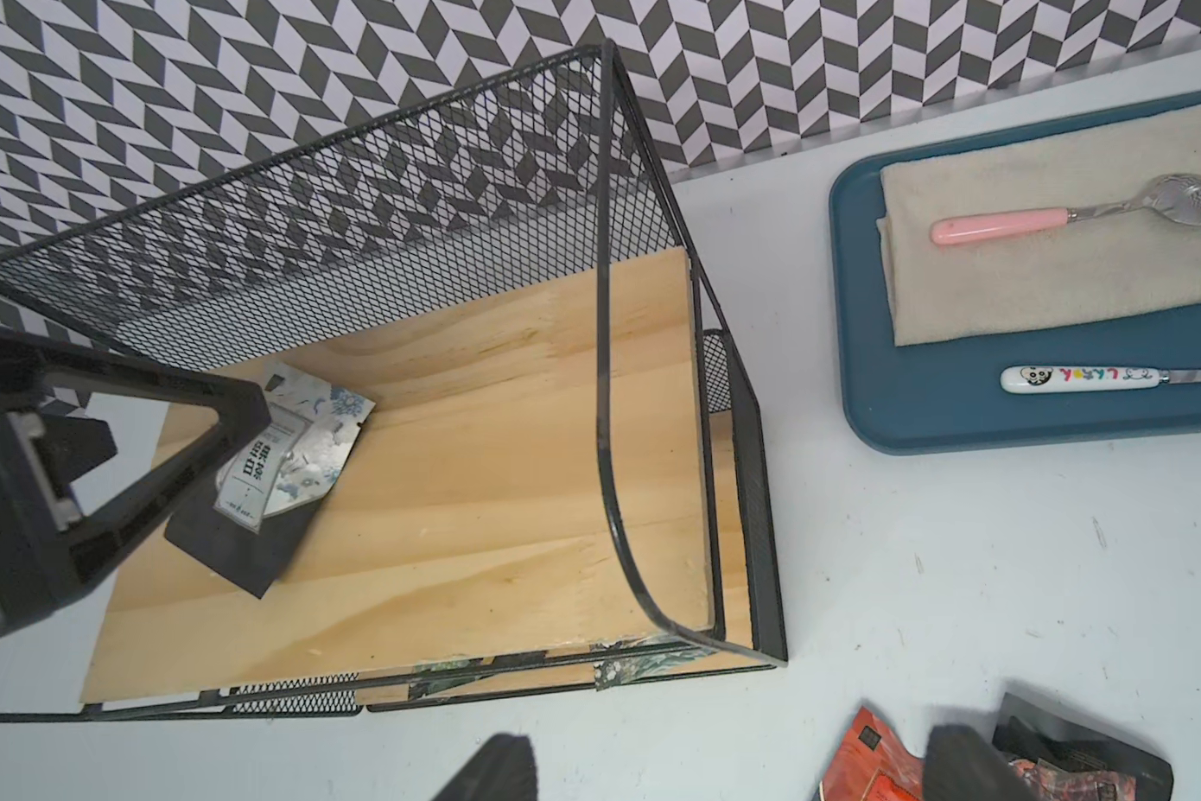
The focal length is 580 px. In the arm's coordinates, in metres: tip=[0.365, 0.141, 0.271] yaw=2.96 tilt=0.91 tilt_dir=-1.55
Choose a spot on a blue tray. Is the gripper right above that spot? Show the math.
Blue tray: at (928, 401)
Spot straight below the gripper: (799, 711)
Offset right in the image ≈ 0.092 m
Offset up in the image ≈ 0.168 m
Image right, in the arm's axes = (cos(yaw), sin(yaw)) = (cos(2.96), sin(2.96)) = (-0.984, 0.181)
Image up, in the arm's axes = (-sin(yaw), cos(yaw)) = (-0.181, -0.984)
Move = offset right × image right + offset up × image up = 0.092 × (-0.984, 0.181) + 0.168 × (-0.181, -0.984) = (-0.121, -0.149) m
Target = tip + move = (0.365, 0.141) + (-0.121, -0.149) = (0.244, -0.008) m
Length of the move = √((-0.121)² + (-0.149)²) = 0.192 m
Lined up (within 0.02 m)? 0.192 ≥ 0.02, so no
